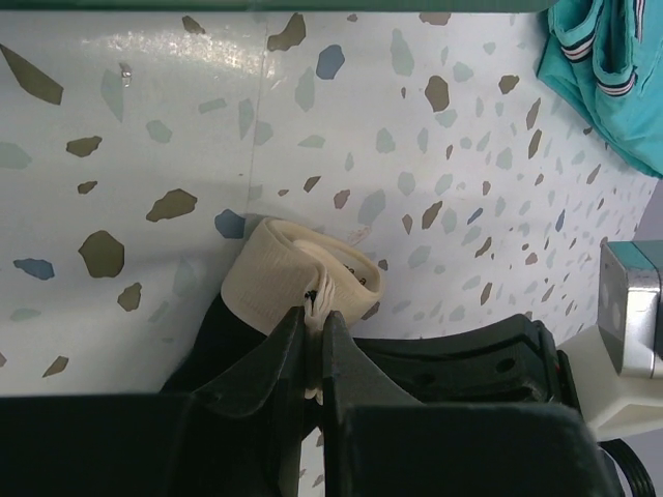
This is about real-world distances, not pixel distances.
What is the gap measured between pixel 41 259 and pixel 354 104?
0.140 meters

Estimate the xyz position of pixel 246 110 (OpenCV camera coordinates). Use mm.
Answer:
(-36, -56, 159)

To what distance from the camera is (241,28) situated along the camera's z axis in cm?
14.7

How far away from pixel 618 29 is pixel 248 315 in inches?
10.32

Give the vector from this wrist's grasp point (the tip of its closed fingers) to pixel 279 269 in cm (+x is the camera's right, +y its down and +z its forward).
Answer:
(-1.5, -1.7, 1.1)

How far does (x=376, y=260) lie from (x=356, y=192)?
4.7cm

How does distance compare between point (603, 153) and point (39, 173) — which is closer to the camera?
point (39, 173)

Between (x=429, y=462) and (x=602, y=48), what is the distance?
28.3 cm

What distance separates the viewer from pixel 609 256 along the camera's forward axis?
0.156 m

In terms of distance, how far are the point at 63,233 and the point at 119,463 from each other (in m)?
0.135

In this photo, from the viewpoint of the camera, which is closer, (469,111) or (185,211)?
(185,211)

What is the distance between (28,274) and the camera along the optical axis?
13.7 cm

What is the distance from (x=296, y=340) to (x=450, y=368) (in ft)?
0.275

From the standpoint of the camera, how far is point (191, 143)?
15.2 centimetres

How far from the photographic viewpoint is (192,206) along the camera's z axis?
6.34 inches

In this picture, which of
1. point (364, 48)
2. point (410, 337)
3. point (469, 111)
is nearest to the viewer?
point (364, 48)

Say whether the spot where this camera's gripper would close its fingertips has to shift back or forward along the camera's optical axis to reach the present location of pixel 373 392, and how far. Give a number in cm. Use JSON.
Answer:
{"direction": "back", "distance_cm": 7.2}

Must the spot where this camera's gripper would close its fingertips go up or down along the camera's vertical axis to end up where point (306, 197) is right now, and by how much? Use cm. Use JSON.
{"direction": "up", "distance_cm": 5.0}

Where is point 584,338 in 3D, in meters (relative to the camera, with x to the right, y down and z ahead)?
(0.109, 0.038, 0.178)

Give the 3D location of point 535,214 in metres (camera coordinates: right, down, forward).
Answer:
(0.160, -0.030, 0.327)

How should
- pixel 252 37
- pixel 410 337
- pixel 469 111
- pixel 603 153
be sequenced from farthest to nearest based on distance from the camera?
pixel 603 153 → pixel 410 337 → pixel 469 111 → pixel 252 37

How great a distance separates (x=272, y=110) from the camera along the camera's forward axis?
16.5 centimetres

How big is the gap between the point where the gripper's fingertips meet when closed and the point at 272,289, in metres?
0.023

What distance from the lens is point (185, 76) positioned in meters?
0.142

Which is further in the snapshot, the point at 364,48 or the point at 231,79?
the point at 364,48

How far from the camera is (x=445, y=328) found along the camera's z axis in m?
0.311

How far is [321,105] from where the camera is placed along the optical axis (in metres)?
0.178
